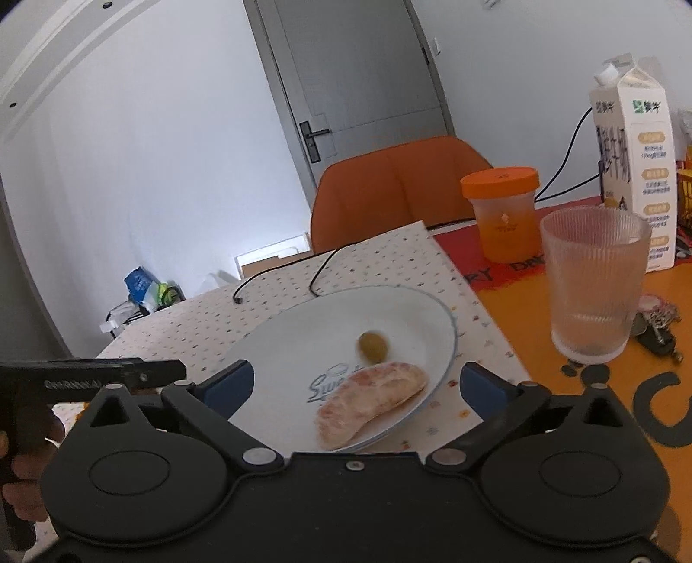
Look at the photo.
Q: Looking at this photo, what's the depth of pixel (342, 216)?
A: about 73.2 cm
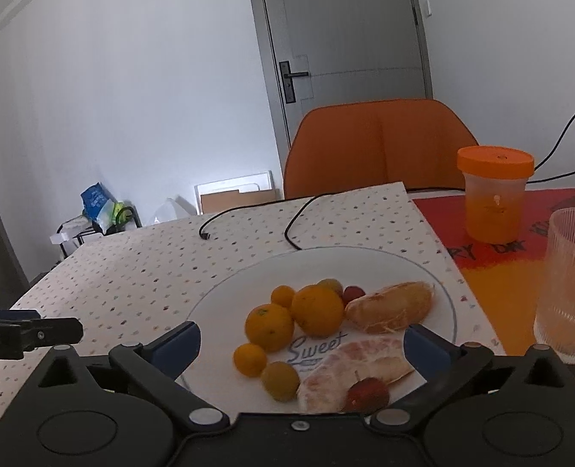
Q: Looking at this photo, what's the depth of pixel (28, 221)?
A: about 203.6 cm
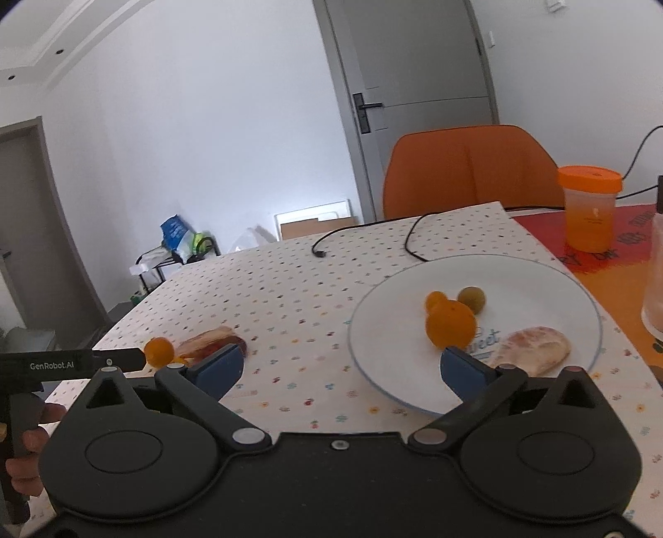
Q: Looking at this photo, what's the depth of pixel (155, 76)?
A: about 147.4 cm
